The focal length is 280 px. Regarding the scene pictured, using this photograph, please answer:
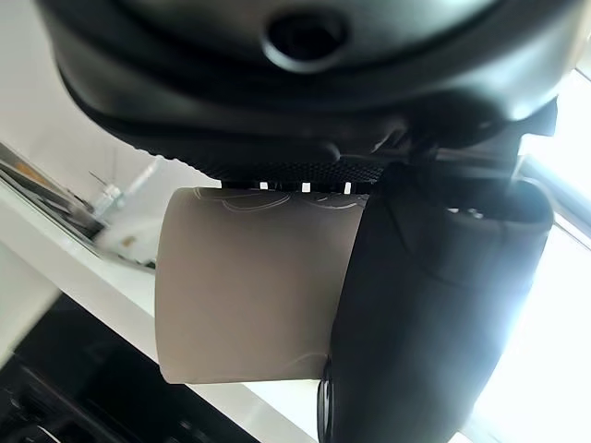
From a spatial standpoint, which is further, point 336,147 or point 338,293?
point 338,293

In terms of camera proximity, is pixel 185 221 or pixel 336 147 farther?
pixel 185 221

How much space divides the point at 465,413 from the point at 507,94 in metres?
0.069

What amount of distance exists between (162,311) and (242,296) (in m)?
0.024

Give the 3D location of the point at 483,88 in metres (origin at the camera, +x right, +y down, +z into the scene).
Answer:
(0.027, -0.023, 0.044)

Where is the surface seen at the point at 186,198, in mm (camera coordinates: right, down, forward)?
(-41, -12, 96)

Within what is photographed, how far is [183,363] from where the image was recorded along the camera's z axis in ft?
0.279

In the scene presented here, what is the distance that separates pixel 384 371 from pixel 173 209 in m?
0.080

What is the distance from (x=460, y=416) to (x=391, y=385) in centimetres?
1.8

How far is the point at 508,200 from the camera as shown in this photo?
55 mm

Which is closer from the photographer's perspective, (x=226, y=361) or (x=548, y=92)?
(x=548, y=92)

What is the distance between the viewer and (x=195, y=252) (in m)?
0.088

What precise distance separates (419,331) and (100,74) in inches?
3.03

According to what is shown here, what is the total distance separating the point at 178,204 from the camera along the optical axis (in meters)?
0.095

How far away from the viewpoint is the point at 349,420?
0.251 feet

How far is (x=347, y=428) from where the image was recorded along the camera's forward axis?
0.252 ft

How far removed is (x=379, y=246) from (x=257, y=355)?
0.169 ft

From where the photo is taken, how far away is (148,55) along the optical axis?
0.140ft

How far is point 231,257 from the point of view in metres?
0.088

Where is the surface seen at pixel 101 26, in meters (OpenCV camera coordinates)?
(-0.029, -0.029, 0.039)

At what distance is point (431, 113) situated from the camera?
0.049 m
